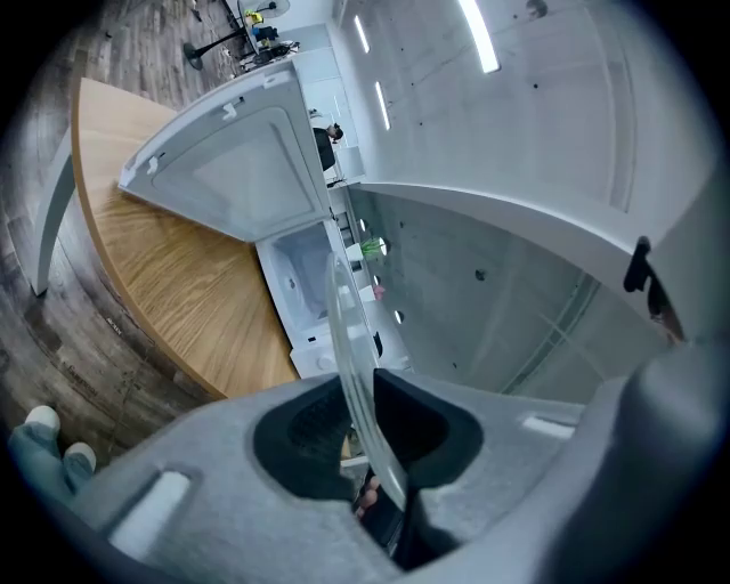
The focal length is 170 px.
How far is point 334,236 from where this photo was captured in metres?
0.446

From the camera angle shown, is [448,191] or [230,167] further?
[448,191]

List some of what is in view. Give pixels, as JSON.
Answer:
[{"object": "plate", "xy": [348, 343]}]

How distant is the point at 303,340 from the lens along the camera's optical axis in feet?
1.548

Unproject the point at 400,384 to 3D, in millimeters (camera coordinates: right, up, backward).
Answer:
(19, -49, -80)

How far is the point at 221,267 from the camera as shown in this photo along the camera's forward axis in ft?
0.963

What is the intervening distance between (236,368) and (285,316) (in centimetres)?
21.9

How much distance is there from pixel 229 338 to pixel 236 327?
0.105 feet

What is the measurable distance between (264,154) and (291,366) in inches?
19.56

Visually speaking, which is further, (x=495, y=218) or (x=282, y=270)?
(x=495, y=218)

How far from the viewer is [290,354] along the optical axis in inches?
17.50

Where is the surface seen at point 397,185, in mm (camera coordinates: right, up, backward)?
(551, 1676, -2534)

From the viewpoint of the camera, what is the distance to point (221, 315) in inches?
10.25

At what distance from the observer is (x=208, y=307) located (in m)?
0.232

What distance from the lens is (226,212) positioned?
0.255 m

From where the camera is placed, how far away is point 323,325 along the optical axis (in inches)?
18.72

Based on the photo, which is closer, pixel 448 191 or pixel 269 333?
pixel 269 333

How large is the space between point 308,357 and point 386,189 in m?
3.459
